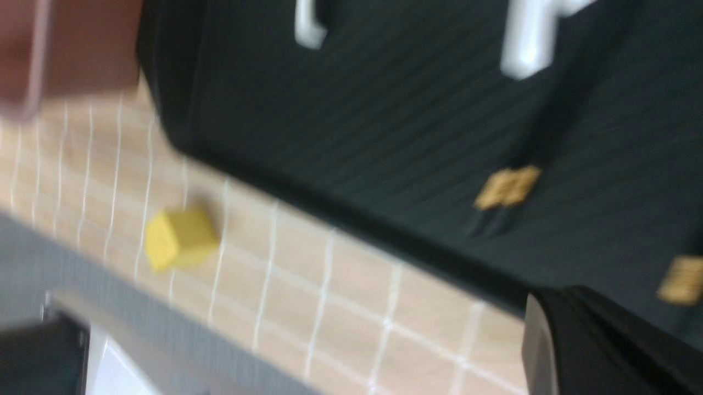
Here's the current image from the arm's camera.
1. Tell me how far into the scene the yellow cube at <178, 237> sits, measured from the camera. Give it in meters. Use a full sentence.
From the lens, the yellow cube at <178, 237> is about 0.375 m away.
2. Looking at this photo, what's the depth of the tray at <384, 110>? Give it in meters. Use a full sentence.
The distance between the lens and the tray at <384, 110> is 0.294 m.
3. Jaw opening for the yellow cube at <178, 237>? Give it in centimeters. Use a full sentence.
In reality, the yellow cube at <178, 237> is 5.2 cm wide.
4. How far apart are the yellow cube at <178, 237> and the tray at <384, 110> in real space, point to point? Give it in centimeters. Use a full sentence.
The actual distance between the yellow cube at <178, 237> and the tray at <384, 110> is close to 19.0 cm.
